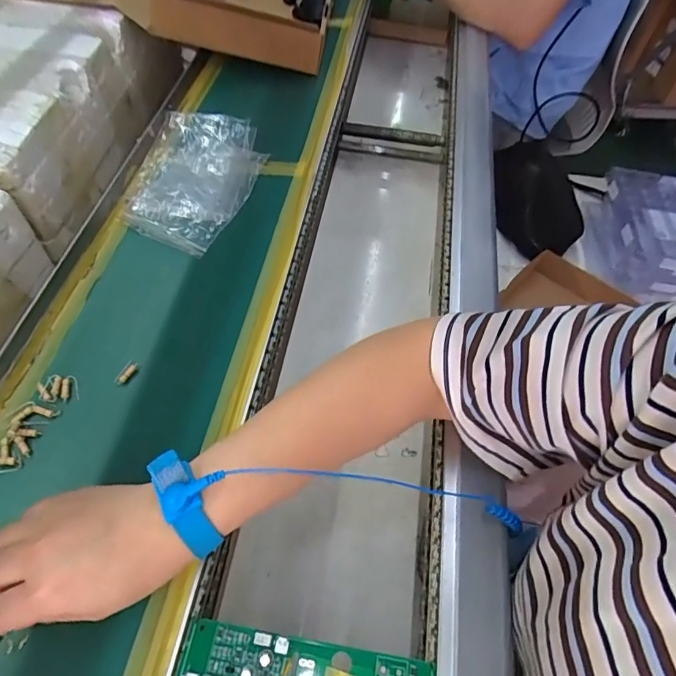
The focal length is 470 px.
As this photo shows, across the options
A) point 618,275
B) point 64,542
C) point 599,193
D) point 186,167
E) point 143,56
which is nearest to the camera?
point 64,542

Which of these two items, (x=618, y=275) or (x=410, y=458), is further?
(x=618, y=275)

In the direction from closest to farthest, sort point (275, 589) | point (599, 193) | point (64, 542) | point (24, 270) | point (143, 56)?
point (64, 542)
point (275, 589)
point (24, 270)
point (143, 56)
point (599, 193)

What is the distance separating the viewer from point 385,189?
68.0cm

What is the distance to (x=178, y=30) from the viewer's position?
0.62 m

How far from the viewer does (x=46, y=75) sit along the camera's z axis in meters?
0.52

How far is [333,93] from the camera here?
2.141ft

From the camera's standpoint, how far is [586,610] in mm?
235

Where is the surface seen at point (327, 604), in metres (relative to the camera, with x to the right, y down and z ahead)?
(-0.009, 0.235, 0.412)

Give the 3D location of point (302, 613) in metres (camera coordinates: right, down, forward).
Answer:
(-0.031, 0.239, 0.405)

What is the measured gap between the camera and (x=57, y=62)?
1.744ft

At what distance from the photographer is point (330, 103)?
0.65m

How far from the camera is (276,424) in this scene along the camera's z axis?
30.4cm

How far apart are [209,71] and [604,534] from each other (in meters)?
0.70

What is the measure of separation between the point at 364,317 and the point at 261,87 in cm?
36.7

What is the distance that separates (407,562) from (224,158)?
474 mm

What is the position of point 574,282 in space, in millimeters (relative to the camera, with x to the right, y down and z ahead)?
(376, -88, 742)

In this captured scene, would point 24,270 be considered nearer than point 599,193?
Yes

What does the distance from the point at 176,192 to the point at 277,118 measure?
9.88 inches

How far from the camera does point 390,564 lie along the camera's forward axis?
0.43m

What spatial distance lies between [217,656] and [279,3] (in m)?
0.85

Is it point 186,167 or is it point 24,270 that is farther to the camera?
point 186,167

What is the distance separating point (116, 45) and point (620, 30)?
0.94 metres
